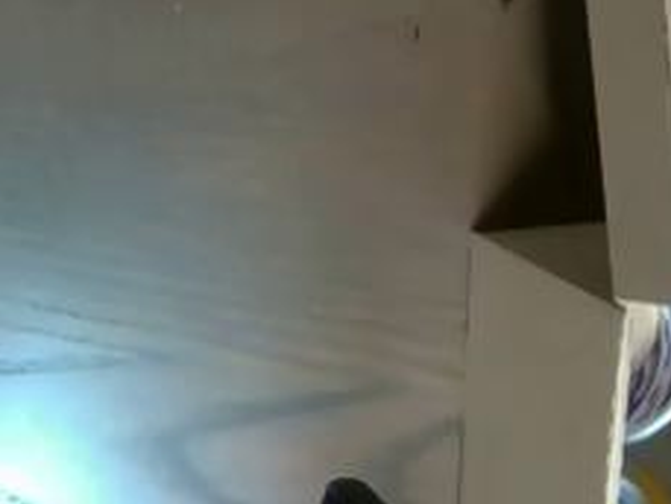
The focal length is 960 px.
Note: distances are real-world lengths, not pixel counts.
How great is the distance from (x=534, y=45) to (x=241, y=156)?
4.99 inches

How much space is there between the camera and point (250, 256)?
380 mm

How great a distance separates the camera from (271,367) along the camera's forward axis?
0.397 m

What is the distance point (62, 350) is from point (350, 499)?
0.293m

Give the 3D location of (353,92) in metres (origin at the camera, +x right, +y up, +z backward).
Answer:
(0.005, 0.062, -0.377)

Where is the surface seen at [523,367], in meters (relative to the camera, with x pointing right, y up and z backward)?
(0.068, -0.043, -0.383)

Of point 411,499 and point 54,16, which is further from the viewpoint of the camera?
point 411,499

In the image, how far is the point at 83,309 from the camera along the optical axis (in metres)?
0.363

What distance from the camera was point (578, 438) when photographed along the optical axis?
0.352 meters

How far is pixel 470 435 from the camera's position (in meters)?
0.427

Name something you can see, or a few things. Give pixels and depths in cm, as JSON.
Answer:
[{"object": "container", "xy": [531, 399], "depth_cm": 37.8}]

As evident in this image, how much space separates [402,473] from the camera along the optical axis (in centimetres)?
43.2

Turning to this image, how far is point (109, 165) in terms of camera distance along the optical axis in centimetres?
35.1

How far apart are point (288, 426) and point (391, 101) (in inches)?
5.53

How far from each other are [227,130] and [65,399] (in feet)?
0.408

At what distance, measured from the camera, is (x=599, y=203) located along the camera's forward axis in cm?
42.8

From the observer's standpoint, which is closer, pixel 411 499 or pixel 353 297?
pixel 353 297

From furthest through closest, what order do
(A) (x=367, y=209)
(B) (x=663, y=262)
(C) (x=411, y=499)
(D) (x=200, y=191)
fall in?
1. (C) (x=411, y=499)
2. (A) (x=367, y=209)
3. (D) (x=200, y=191)
4. (B) (x=663, y=262)
